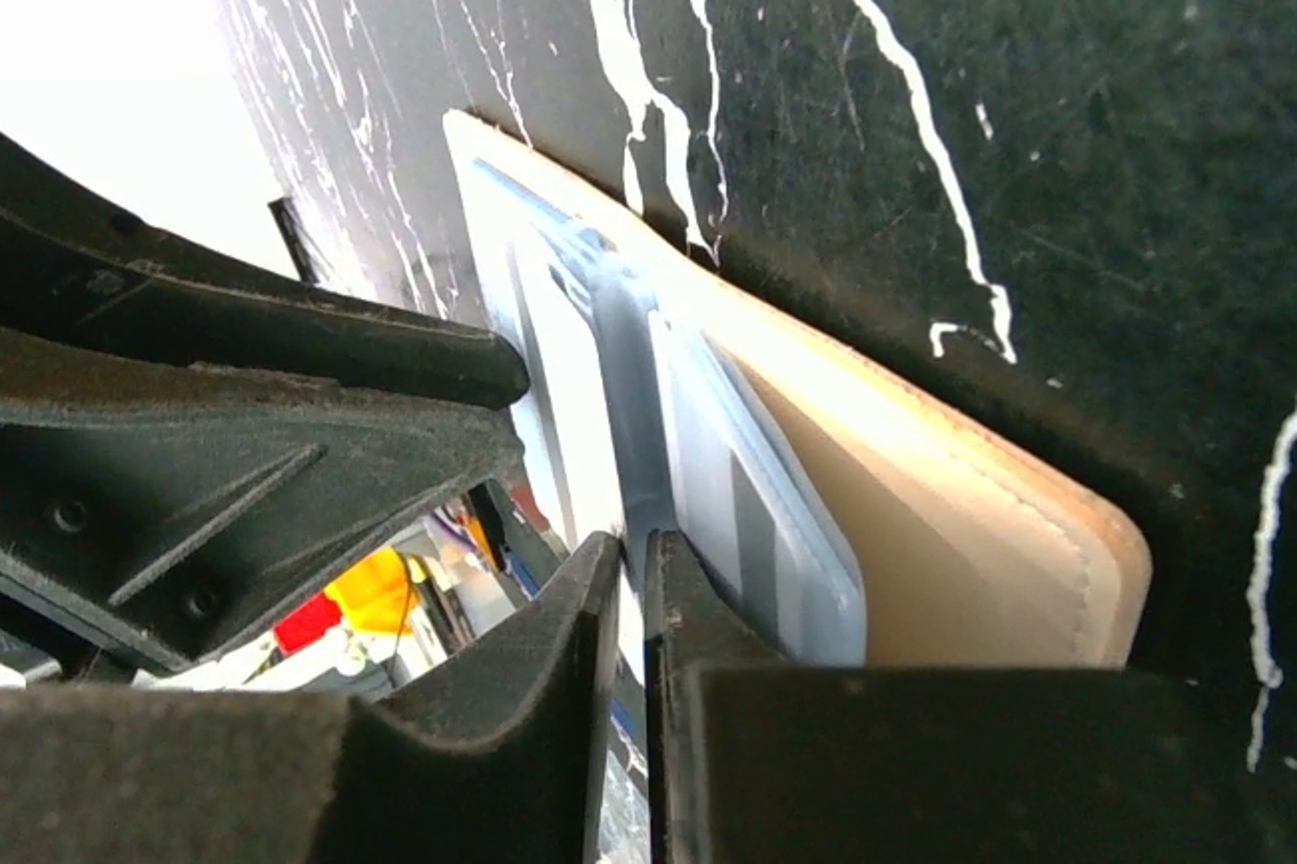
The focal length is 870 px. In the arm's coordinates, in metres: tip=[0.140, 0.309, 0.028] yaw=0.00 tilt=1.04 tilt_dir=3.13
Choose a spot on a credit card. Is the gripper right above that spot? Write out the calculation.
Credit card: pixel (625, 408)
Spot straight below the gripper: (639, 542)
Gap right in the image ≈ -0.011 m
Gap up in the image ≈ 0.021 m
Image right, in the arm's axes = (cos(yaw), sin(yaw)) = (cos(0.00), sin(0.00)) = (1.000, 0.000)
Image up, in the arm's axes = (-sin(yaw), cos(yaw)) = (0.000, 1.000)
Move = gap right × image right + gap up × image up = -0.011 × (1.000, 0.000) + 0.021 × (0.000, 1.000) = (-0.011, 0.021) m
Target = tip + move = (0.140, 0.309) + (-0.011, 0.021) = (0.129, 0.330) m
Distance to move = √((-0.011)² + 0.021²) = 0.024 m
Lined up (within 0.02 m)? 0.024 ≥ 0.02, so no
